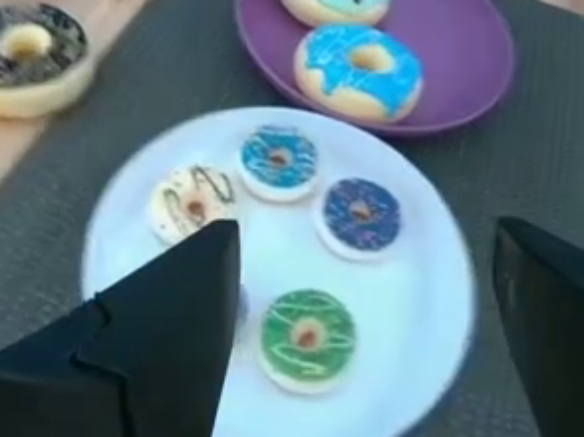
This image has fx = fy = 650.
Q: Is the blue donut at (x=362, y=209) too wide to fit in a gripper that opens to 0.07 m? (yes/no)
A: No
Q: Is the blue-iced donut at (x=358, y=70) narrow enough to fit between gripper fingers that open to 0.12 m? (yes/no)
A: Yes
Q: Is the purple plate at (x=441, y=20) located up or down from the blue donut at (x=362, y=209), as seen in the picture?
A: Up
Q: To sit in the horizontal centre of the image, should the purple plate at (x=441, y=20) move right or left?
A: Left
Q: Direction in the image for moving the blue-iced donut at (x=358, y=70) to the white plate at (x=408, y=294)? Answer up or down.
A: Down
